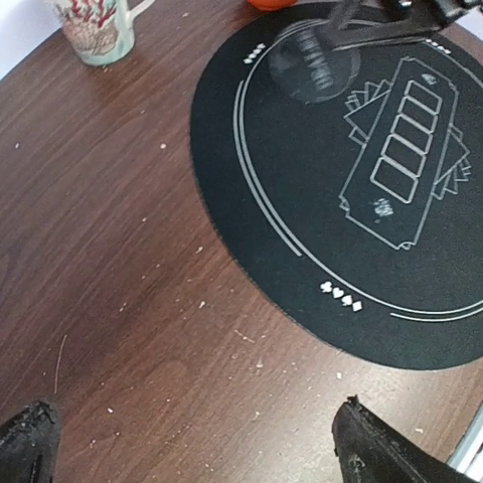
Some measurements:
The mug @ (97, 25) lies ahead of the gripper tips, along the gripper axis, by twelve inches.
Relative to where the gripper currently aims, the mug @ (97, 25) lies four inches left and seven inches up.
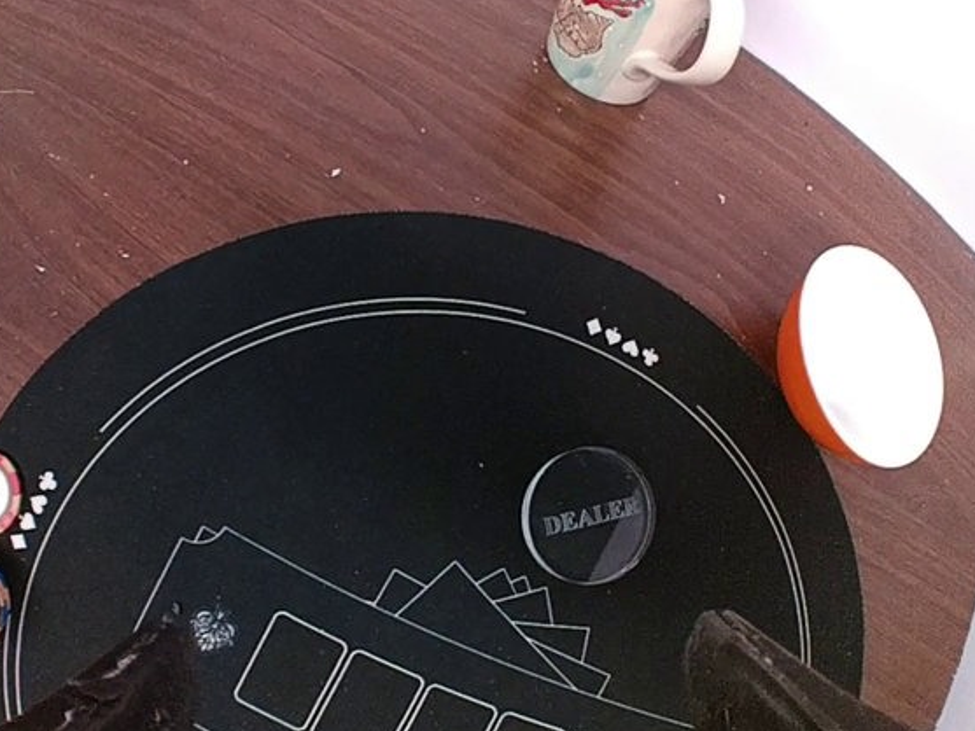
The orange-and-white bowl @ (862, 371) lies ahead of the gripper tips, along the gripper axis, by seven inches.
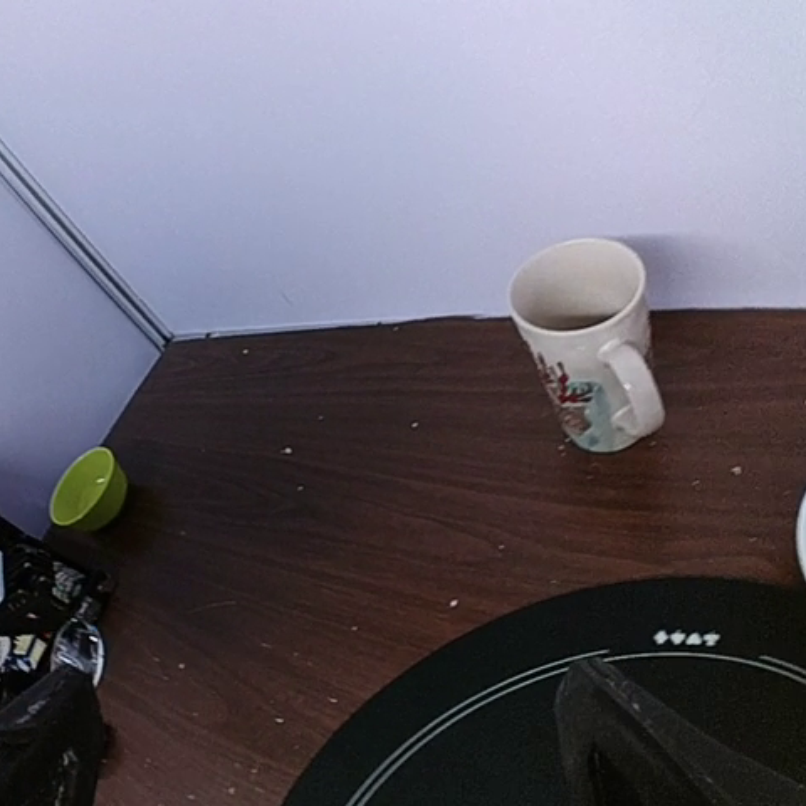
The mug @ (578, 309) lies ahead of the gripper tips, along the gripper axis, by twelve inches.
